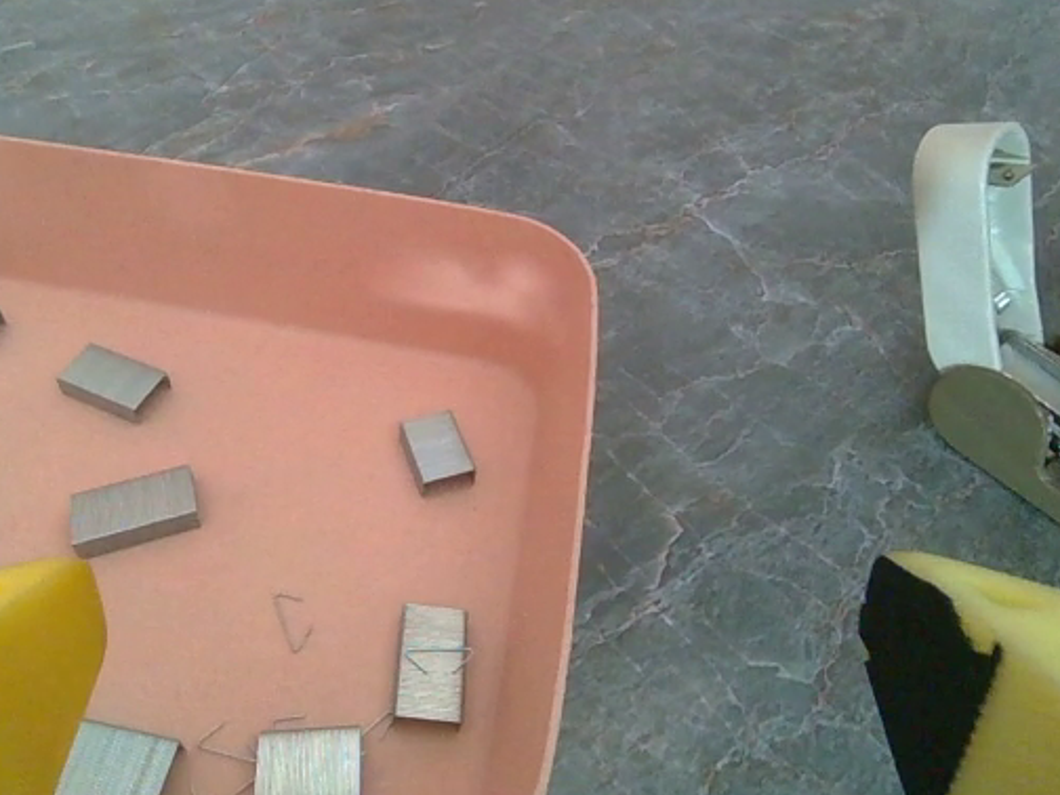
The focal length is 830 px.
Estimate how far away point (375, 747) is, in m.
0.14
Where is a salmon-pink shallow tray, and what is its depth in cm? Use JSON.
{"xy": [312, 314], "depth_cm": 21.1}
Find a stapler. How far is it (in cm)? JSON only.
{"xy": [1012, 406], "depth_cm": 18.4}
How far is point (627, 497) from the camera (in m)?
0.19
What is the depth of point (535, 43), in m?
0.34
